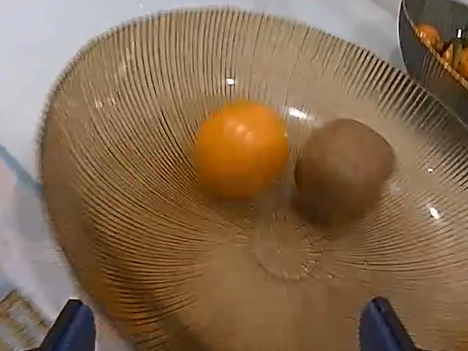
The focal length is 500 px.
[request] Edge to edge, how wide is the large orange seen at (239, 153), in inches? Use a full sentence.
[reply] The span of the large orange seen at (239, 153) from edge to edge is 2 in.
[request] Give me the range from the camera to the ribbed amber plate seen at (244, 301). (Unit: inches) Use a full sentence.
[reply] Looking through the camera, the ribbed amber plate seen at (244, 301) is about 10 in away.
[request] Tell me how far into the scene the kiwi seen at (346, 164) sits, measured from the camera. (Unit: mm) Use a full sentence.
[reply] Measured from the camera, the kiwi seen at (346, 164) is 281 mm away.
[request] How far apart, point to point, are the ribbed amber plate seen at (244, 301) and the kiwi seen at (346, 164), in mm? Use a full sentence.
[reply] As the crow flies, the ribbed amber plate seen at (244, 301) to the kiwi seen at (346, 164) is 99 mm.
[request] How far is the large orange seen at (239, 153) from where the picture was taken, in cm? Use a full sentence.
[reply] From where the picture was taken, the large orange seen at (239, 153) is about 27 cm away.
